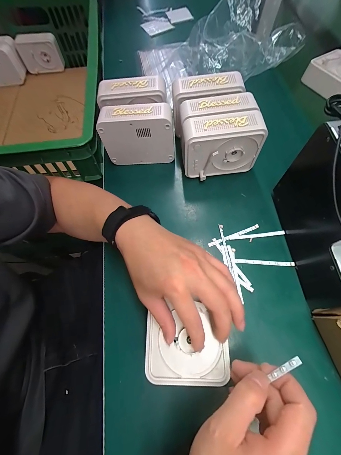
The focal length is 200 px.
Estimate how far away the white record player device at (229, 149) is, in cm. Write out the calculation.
Edge pixels: (181, 137), (266, 137)
True size ≈ 14.5 cm
Apparent size = 266 - 181 = 85 px
Depth = focal length × true size / apparent size = 200 × 14.5 / 85 = 34.1 cm
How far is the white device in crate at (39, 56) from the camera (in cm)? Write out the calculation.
Edge pixels: (18, 52), (61, 52)
True size ≈ 15.2 cm
Apparent size = 61 - 18 = 43 px
Depth = focal length × true size / apparent size = 200 × 15.2 / 43 = 70.7 cm
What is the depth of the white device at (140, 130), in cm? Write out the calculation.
Edge pixels: (96, 129), (173, 129)
True size ≈ 14.3 cm
Apparent size = 173 - 96 = 77 px
Depth = focal length × true size / apparent size = 200 × 14.3 / 77 = 37.1 cm
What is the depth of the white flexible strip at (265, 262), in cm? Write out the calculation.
Edge pixels: (235, 261), (295, 264)
True size ≈ 9.2 cm
Apparent size = √((295 - 235)² + (264 - 261)²) = 60 px
Depth = focal length × true size / apparent size = 200 × 9.2 / 60 = 30.7 cm
